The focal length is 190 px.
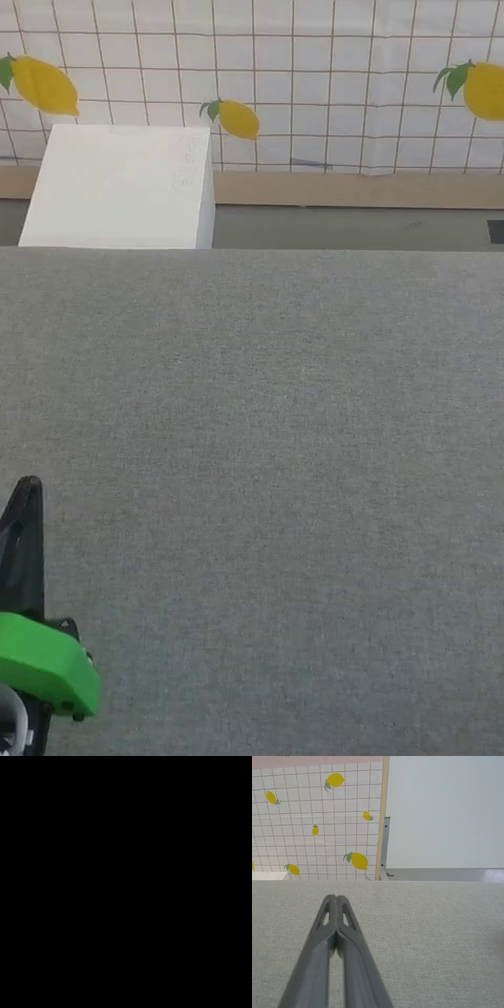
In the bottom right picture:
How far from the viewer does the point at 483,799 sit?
3.543ft

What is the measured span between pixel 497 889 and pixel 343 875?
662 mm

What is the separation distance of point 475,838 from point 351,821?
69.3 centimetres

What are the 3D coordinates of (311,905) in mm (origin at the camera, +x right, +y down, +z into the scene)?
(-122, 44, 348)

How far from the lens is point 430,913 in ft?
1.199

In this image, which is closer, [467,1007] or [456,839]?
[467,1007]

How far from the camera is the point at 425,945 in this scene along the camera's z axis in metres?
0.292

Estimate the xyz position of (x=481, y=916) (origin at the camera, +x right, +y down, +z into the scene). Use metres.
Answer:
(0.169, 0.059, 0.371)

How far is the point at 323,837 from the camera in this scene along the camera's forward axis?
2.892 feet

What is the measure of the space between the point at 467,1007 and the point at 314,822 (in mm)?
829

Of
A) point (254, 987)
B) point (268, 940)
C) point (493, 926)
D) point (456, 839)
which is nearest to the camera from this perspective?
point (254, 987)

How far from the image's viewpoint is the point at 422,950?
0.284 metres

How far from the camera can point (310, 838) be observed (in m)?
0.875

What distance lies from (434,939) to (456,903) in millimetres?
123

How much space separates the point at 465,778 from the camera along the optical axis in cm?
101.9

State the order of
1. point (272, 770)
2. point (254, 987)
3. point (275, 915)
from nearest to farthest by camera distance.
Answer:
point (254, 987)
point (275, 915)
point (272, 770)

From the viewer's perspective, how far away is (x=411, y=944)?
290 mm

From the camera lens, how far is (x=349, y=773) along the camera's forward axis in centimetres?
77.6

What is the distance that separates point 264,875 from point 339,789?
1.830ft

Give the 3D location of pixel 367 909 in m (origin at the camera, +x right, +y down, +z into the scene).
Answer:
(-0.019, 0.050, 0.354)

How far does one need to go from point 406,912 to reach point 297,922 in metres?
0.188

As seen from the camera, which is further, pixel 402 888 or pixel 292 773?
pixel 292 773

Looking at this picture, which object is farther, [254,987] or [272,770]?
[272,770]
